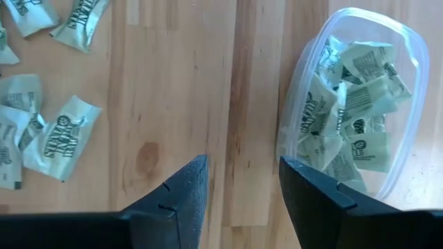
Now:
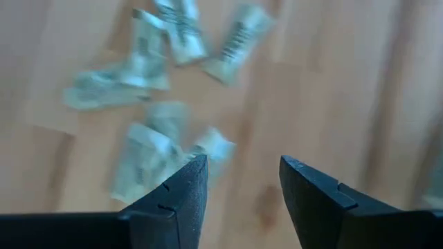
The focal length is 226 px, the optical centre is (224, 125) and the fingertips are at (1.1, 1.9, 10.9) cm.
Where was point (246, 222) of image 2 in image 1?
[131, 179]
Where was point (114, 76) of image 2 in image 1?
out of view
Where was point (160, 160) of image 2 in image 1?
[23, 135]
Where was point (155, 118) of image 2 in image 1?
[8, 94]
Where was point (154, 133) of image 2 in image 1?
[10, 109]
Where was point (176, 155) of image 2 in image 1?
[42, 129]
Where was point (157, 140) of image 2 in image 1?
[15, 116]
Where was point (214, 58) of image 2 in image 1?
[64, 26]
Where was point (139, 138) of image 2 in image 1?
out of view
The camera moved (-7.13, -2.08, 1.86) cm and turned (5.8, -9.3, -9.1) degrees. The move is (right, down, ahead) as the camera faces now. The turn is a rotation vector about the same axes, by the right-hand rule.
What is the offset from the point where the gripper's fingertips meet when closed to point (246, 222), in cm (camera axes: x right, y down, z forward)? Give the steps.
In image 1: (131, 179)
Lens distortion: small
Without the rotation = (131, 179) rotated by (-5.8, 9.3, 9.1) degrees = (161, 188)
Shift in x = 161 - 246 = -85 px
Pixels from centre = 161 - 224 = -63 px
Depth = (focal length * move right - pixels from centre * move ahead) / shift = (226 * (-7.13) - (-63) * 1.86) / (-85) = (-1611.38 - (-117.18)) / (-85) = -1494.2 / (-85) = 17.6 cm
Right of the camera = (x - centre x) * depth / focal length = (246 - 224) * 17.6 / 226 = 1.7 cm
Down from the camera = (y - centre y) * depth / focal length = (222 - 125) * 17.6 / 226 = 7.6 cm
From the fingertips = (right, down, depth) - fingertips = (1.7, 7.6, 17.6) - (1.1, 1.9, 10.9) = (0.6, 5.7, 6.7) cm
Would closing now pinch that exact spot? no
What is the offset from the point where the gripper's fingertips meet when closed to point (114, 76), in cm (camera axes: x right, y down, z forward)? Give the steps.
In image 1: out of view, so can't triangulate
Estimated depth ≈ 16.5 cm
Right of the camera = (x - centre x) * depth / focal length = (114 - 224) * 16.5 / 226 = -8.0 cm
Down from the camera = (y - centre y) * depth / focal length = (76 - 125) * 16.5 / 226 = -3.6 cm
From the fingertips = (right, down, depth) - fingertips = (-8.0, -3.6, 16.5) - (1.1, 1.9, 10.9) = (-9.1, -5.5, 5.6) cm
Would closing now pinch that exact spot? no
